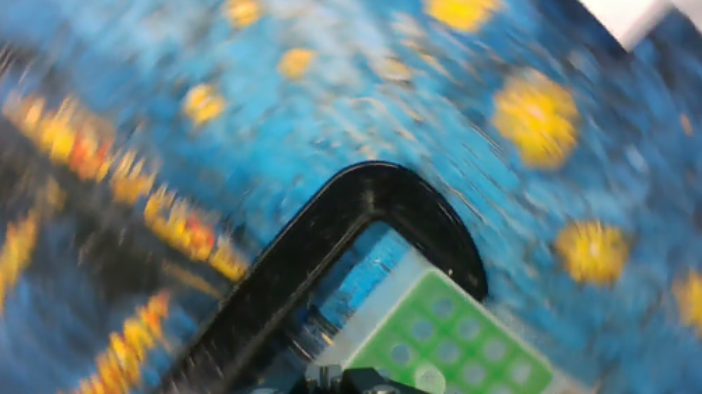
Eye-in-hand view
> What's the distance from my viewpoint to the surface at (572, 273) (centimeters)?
About 46.6cm
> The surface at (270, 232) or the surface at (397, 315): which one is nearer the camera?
The surface at (397, 315)
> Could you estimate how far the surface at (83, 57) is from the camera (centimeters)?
About 46.4cm
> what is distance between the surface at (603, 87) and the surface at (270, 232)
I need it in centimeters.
About 26.4cm
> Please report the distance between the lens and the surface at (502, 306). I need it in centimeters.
About 46.7cm
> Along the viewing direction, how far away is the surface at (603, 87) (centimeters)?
About 46.3cm
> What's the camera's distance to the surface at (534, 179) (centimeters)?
About 46.5cm
